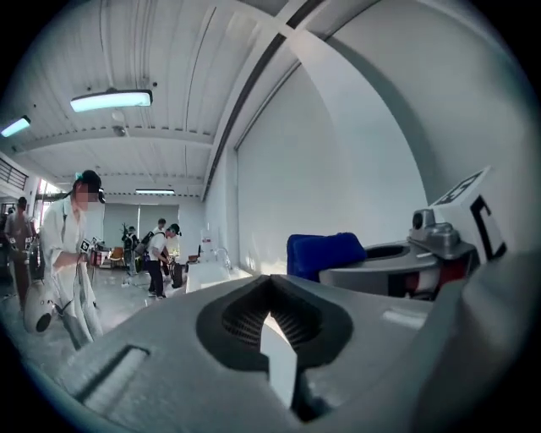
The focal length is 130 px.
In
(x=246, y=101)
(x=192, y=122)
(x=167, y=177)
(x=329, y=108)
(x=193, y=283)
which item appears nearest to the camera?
(x=329, y=108)

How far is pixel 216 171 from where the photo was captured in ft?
8.577

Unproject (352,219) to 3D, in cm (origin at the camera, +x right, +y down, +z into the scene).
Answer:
(35.5, 1.6, 49.8)

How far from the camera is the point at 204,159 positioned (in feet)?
8.451

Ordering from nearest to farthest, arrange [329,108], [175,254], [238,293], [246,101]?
[238,293] → [329,108] → [246,101] → [175,254]

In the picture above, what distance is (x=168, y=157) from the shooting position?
2211 millimetres

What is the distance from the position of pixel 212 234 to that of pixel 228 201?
1.104m

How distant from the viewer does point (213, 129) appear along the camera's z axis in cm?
184.0

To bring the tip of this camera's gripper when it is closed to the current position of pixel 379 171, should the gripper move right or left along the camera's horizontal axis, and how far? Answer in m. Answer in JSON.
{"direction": "right", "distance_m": 0.302}

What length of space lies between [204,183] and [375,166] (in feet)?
12.706

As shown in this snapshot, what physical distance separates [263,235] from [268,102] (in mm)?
1476

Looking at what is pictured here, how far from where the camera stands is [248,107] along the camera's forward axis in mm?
1299

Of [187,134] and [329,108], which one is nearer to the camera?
[329,108]

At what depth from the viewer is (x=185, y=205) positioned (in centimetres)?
398.5

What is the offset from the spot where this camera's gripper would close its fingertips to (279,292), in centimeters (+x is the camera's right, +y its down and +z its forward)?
(-0.1, 0.6, -2.0)

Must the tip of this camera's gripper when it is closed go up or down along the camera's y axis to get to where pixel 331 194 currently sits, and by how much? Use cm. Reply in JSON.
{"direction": "up", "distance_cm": 15.7}

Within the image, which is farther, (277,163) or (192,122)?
(192,122)

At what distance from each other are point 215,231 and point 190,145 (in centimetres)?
167.9

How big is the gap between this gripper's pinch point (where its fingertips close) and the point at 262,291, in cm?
2.4

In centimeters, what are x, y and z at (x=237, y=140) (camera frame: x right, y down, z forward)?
(-53.9, -122.1, 186.4)

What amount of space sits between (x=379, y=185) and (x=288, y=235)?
0.644 meters

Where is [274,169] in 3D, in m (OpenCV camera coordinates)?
(0.034, -0.394, 1.046)

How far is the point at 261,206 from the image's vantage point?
1213 millimetres

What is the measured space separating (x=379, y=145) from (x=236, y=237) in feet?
5.651

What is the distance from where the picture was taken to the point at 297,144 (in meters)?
0.803

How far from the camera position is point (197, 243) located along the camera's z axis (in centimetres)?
401.7
